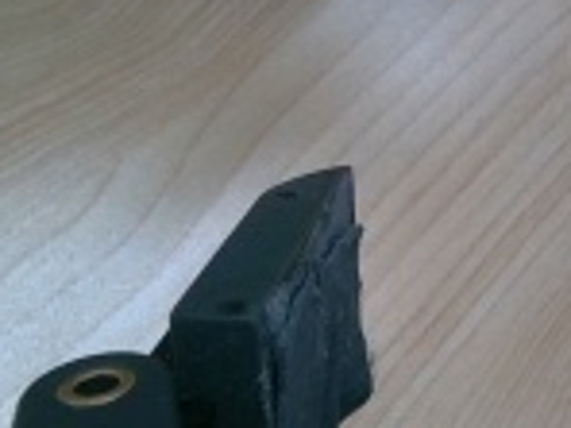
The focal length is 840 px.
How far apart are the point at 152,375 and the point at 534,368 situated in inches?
5.14

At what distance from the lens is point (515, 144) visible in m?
0.207

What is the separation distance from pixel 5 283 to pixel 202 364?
108 millimetres

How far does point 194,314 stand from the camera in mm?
76

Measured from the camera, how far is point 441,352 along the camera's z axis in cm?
18.4

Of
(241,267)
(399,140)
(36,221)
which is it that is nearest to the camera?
(241,267)

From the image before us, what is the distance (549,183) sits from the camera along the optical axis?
20.5 centimetres

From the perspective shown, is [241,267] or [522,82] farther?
[522,82]

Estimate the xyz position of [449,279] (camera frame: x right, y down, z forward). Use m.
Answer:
(0.038, 0.015, 0.190)

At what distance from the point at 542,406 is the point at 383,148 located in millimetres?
71

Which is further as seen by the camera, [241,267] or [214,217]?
[214,217]

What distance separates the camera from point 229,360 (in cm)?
7.6

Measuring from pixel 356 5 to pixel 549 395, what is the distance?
0.107m

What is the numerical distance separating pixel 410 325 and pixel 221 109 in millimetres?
64

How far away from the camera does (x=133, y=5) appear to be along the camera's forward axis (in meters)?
0.201

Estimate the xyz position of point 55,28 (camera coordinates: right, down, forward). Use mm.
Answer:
(-47, -39, 196)

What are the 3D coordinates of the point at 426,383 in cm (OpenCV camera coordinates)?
(3.1, 3.7, 18.1)

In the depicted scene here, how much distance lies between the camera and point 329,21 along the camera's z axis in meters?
0.210

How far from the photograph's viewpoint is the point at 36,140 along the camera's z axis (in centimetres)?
18.6

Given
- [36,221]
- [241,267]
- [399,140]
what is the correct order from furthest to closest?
[399,140]
[36,221]
[241,267]

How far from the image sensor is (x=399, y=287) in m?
0.188
